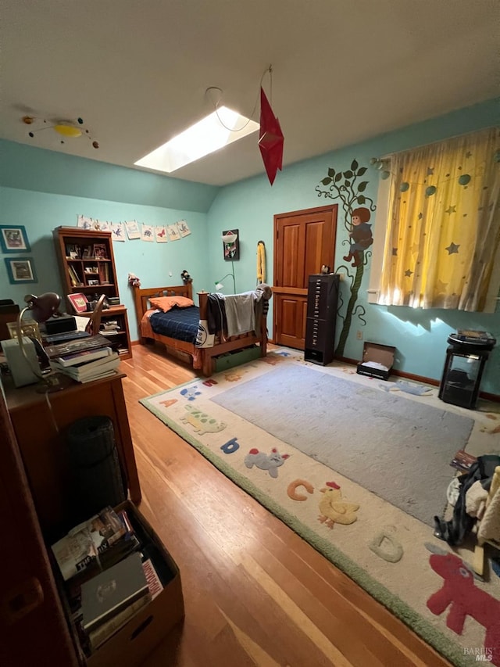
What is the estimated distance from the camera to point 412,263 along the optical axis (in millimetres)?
2811

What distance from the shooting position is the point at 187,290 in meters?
5.02

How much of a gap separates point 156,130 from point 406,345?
3468 mm

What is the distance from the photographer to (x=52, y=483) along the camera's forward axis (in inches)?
47.4

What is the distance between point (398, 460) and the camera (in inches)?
71.5

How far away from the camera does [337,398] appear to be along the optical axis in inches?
104

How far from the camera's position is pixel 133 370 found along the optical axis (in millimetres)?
3422

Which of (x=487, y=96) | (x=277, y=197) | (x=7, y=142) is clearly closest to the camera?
(x=487, y=96)

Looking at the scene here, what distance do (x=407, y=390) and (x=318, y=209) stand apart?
2.46 m

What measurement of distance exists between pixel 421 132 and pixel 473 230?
3.62 feet

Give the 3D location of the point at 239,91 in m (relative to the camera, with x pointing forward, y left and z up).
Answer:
(1.98, 0.08, 1.81)

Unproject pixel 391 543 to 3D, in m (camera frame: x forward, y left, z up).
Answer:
(1.31, -0.70, -1.04)

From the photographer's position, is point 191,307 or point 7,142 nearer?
point 7,142

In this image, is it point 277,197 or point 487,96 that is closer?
point 487,96

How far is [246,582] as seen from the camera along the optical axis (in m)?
1.17

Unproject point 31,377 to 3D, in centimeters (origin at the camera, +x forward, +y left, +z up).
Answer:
(127, 105, -21)

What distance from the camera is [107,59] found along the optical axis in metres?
1.65

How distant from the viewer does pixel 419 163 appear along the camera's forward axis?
8.54 ft

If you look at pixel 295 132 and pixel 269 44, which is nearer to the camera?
pixel 269 44

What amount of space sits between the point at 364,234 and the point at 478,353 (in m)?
1.72

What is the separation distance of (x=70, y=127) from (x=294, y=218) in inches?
104

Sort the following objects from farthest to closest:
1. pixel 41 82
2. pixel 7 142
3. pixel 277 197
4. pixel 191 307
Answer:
pixel 191 307 → pixel 277 197 → pixel 7 142 → pixel 41 82

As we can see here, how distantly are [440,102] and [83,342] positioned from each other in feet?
10.9
